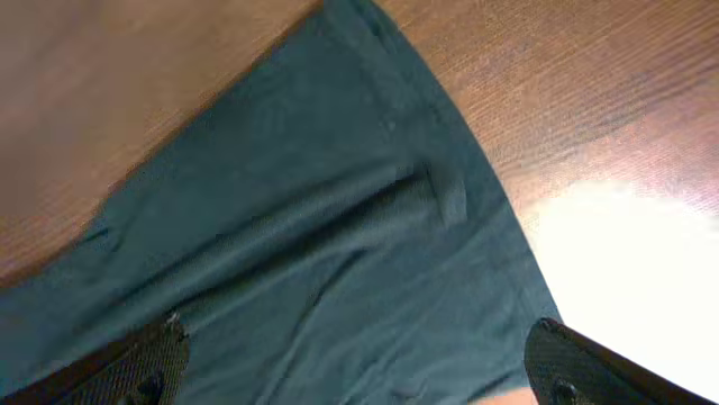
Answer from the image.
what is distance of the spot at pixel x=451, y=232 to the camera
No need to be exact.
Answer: 30 centimetres
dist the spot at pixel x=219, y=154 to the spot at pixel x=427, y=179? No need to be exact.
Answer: 18 centimetres
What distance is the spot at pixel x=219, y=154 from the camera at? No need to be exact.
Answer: 32 centimetres
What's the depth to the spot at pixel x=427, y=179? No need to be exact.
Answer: 30 centimetres
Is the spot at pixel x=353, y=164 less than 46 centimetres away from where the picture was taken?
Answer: yep
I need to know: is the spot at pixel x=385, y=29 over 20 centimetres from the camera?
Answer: yep
